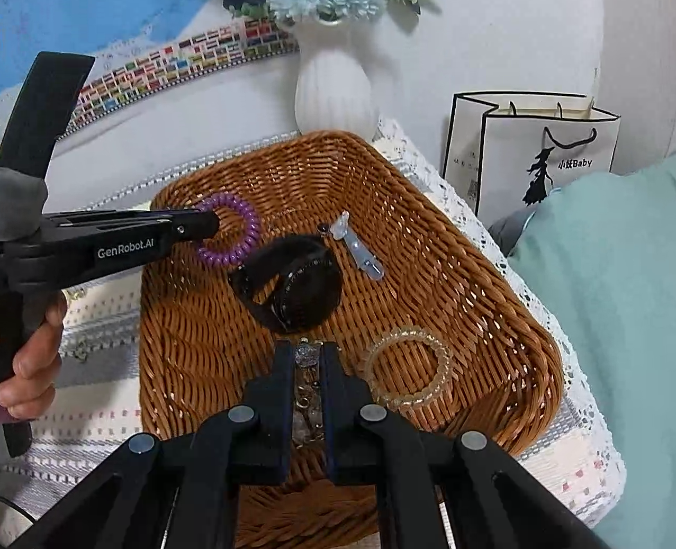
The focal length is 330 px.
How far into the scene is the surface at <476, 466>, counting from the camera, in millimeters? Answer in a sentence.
Measured from the camera, the surface at <476, 466> is 60 millimeters away.

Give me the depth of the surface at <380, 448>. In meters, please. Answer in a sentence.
The camera is separated from the surface at <380, 448> by 0.071 meters.

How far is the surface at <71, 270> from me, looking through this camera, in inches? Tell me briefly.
The depth of the surface at <71, 270> is 3.7 inches.

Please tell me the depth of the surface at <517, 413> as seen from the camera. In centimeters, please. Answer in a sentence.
The camera is separated from the surface at <517, 413> by 11.6 centimeters.

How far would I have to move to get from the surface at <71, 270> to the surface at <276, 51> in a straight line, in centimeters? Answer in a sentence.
The direct distance between the surface at <71, 270> and the surface at <276, 51> works out to 37.2 centimeters.

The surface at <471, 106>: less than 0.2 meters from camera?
no

